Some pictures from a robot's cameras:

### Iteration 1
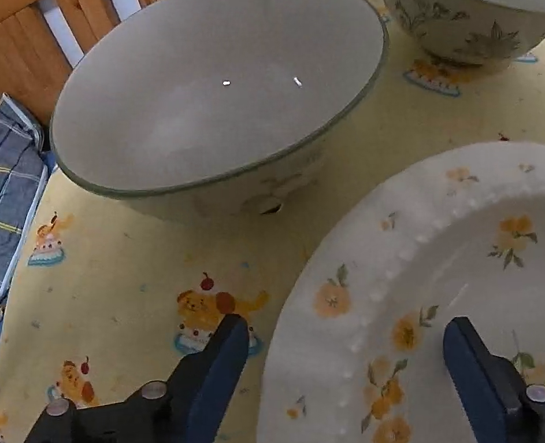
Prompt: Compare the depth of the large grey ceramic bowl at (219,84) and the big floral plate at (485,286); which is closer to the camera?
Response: The big floral plate is nearer.

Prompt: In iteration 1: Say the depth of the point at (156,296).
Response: Its depth is about 14.8 cm.


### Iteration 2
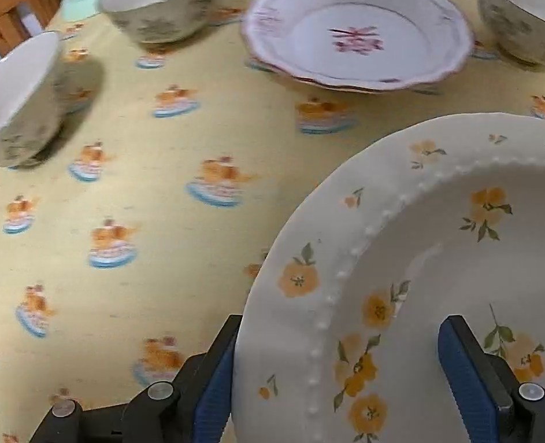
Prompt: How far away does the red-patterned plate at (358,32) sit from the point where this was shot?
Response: Close to 26.0 cm.

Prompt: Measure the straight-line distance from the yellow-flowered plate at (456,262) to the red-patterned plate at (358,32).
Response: I get 22.5 cm.

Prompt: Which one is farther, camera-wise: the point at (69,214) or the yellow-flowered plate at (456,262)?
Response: The point at (69,214), by depth.


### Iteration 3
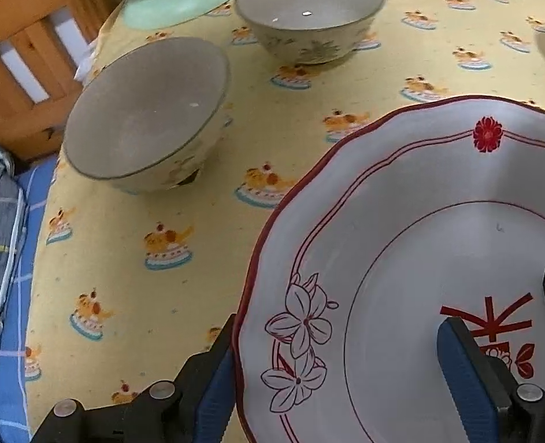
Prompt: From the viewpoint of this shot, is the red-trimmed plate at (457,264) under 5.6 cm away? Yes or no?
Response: no

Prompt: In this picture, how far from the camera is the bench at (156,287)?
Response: The depth is 23.7 cm.

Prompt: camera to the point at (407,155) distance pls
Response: The point at (407,155) sits about 10.8 cm away.

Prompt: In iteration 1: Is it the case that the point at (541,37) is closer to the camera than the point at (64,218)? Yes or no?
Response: yes

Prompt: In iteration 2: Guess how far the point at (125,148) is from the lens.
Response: Around 24.9 cm.

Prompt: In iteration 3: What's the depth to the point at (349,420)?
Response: It's roughly 10.2 cm from the lens.

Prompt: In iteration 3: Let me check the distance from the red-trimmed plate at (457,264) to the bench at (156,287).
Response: Looks like 19.4 cm.

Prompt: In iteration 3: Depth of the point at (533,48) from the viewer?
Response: The depth is 29.1 cm.

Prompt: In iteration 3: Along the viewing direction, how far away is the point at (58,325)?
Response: 23.5 cm or so.

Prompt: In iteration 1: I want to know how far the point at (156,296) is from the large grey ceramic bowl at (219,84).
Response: Roughly 10.1 cm in a straight line.

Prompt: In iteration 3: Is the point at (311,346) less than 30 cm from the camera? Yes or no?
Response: yes

